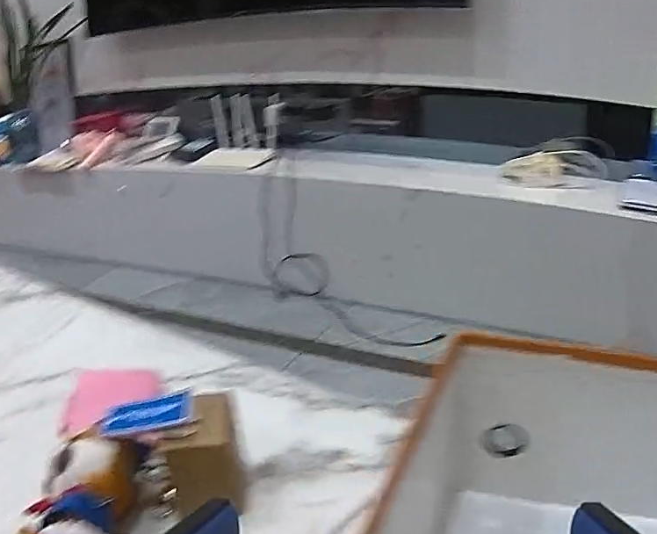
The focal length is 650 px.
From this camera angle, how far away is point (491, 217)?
1.34 m

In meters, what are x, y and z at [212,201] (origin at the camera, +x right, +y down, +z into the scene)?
(-0.294, -0.169, 1.662)

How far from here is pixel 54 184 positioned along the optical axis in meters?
1.92

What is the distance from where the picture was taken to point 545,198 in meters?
1.31

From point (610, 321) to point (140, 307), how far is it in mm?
1124

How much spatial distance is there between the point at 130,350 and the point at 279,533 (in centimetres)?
29.1

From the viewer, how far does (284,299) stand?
1.62 meters

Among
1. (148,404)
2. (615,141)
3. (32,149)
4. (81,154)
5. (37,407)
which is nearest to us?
(148,404)

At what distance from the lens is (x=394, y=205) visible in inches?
56.40

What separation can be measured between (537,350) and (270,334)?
116.4cm

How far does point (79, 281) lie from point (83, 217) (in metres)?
0.20

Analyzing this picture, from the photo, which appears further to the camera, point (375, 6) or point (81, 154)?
point (81, 154)

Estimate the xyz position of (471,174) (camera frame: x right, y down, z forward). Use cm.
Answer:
(31.9, -21.5, 147.2)

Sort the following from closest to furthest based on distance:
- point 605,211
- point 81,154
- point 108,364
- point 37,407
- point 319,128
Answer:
point 37,407
point 108,364
point 605,211
point 319,128
point 81,154

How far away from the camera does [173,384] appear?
1.792 feet

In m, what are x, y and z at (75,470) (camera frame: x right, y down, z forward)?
(-0.153, 0.115, 0.359)

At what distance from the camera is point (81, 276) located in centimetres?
187.6

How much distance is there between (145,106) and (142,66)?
0.438ft

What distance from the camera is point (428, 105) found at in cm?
161.5

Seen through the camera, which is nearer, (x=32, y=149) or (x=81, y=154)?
(x=81, y=154)

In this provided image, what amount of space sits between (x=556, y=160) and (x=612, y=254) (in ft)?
0.95

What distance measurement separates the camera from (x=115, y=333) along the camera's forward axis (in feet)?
2.12

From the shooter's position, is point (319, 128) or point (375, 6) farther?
point (319, 128)
